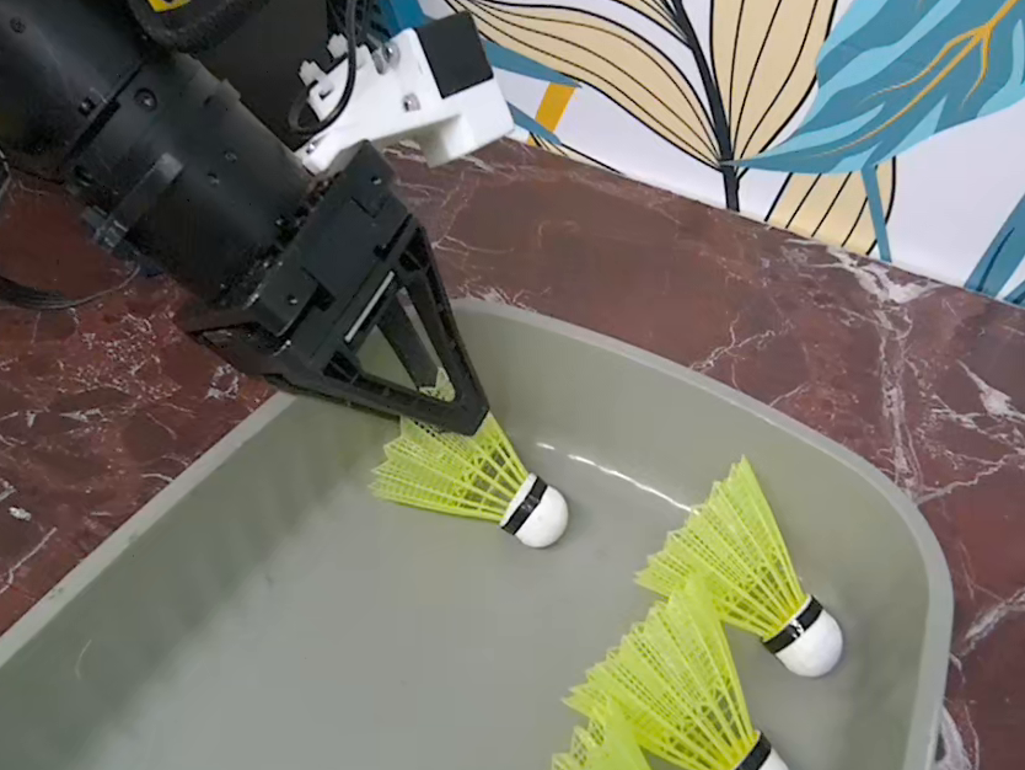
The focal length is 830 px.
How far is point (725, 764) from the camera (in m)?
0.278
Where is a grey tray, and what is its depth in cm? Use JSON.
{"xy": [284, 684], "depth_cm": 31.1}
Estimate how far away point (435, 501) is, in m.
0.352
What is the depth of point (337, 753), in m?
0.296
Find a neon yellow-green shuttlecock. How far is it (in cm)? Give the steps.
Pixel: (726, 551)
Edge pixels: (689, 517), (841, 654)
Apparent size = √((841 - 689)² + (654 - 517)²) = 205 px
True size ≈ 7.7 cm
Depth = focal length · true size / apparent size = 830 · 7.7 / 205 = 31.2 cm
